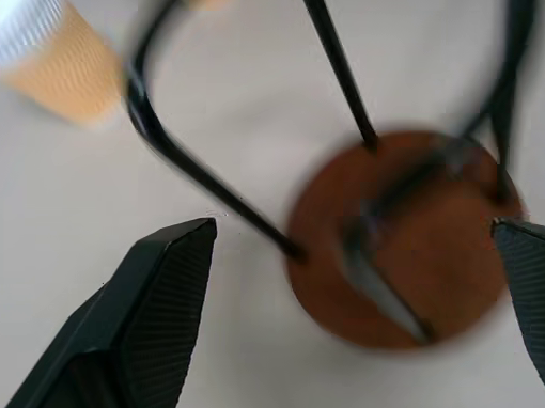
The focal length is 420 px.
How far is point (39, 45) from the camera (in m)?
0.249
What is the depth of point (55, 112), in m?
0.302
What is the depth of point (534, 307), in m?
0.085
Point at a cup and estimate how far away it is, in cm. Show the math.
Position in the image: (29, 41)
Edges: (2, 81), (78, 14)
Size in the image = sqrt((78 - 2)**2 + (81 - 14)**2) = 101 px
True size ~ 6.4 cm
Distance = focal length * true size / size in the image = 420 * 6.4 / 101 = 26.6 cm
